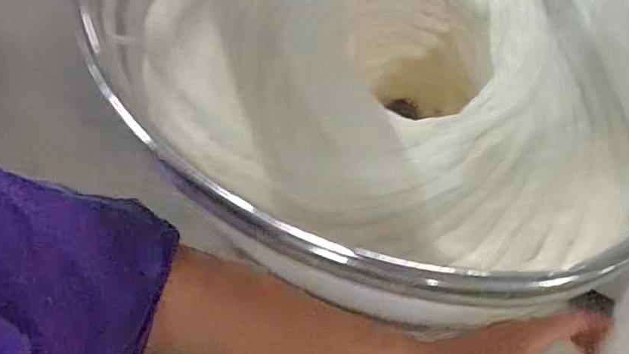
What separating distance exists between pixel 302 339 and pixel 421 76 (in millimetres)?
328

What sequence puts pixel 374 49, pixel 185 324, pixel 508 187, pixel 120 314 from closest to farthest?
pixel 120 314 < pixel 185 324 < pixel 508 187 < pixel 374 49

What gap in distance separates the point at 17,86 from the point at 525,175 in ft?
2.239

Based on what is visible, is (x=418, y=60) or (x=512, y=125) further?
(x=418, y=60)

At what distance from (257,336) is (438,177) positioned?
18.2 centimetres

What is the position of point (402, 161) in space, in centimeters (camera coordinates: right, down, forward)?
(7.1, -1.2, 44.1)

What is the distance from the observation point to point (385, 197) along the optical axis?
431mm

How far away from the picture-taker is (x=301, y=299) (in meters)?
0.374

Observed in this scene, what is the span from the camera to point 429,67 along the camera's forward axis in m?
0.578

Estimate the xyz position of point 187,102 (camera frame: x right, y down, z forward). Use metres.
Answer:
(-0.102, -0.061, 0.473)

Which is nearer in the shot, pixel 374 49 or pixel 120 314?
pixel 120 314

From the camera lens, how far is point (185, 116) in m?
0.458

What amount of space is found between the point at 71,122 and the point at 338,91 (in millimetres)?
496

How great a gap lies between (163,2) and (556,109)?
0.363 metres

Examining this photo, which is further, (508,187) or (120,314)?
(508,187)

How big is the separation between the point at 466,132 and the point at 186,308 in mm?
250

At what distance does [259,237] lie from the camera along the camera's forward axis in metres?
0.318

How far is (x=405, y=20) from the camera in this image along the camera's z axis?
54.8 centimetres

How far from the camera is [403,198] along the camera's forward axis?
1.413 ft

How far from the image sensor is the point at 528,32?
471 millimetres

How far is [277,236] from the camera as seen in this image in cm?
30.3

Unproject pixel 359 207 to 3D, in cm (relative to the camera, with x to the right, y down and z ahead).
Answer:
(3.5, 2.3, 42.7)

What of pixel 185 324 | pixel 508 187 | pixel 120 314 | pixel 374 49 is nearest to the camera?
pixel 120 314
